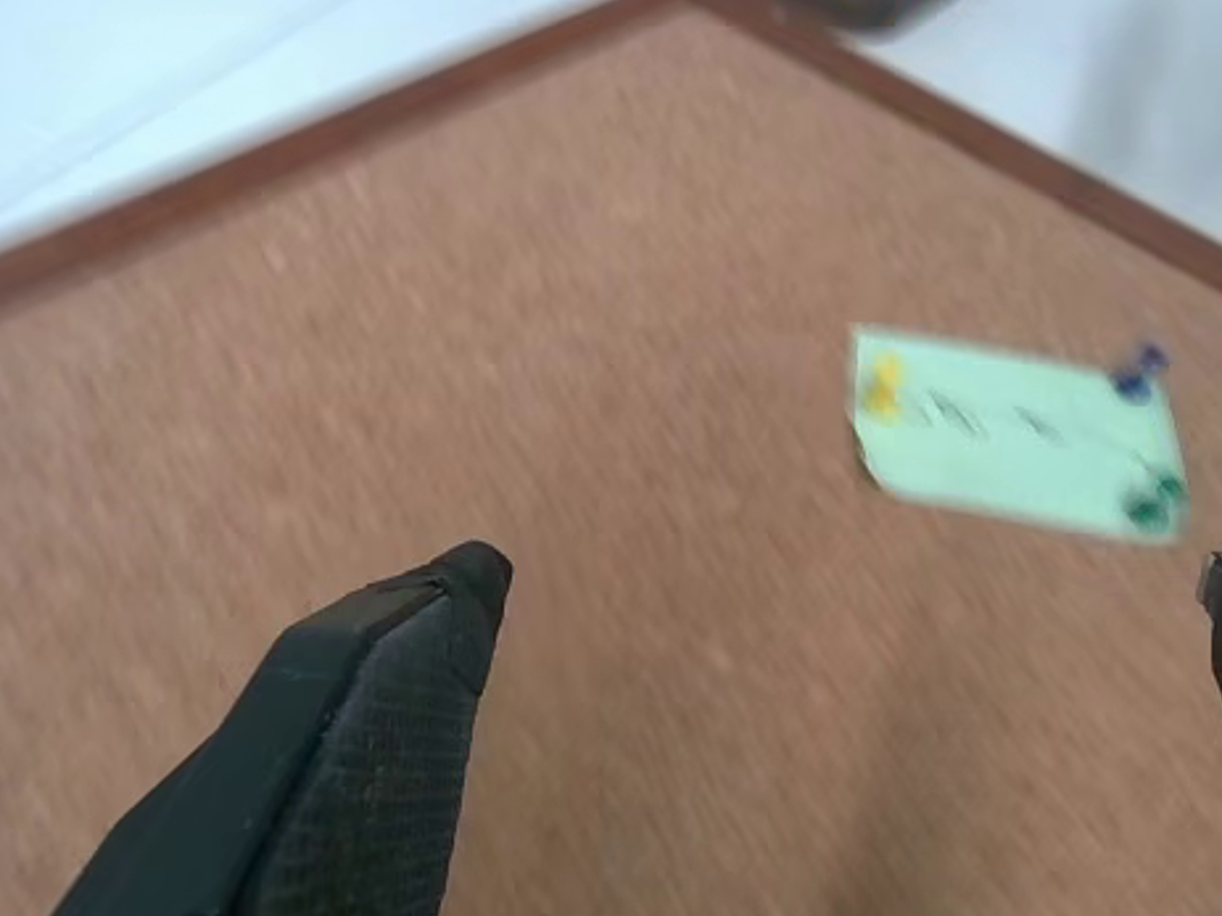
Input: If each half of the frame held a separate inventory, which half's inventory, left or right, would contain the green note?
A: left
B: right
Output: B
Input: Starting at the middle of the photo, does the path to the green note head towards or away from the left border?
A: towards
B: away from
Output: B
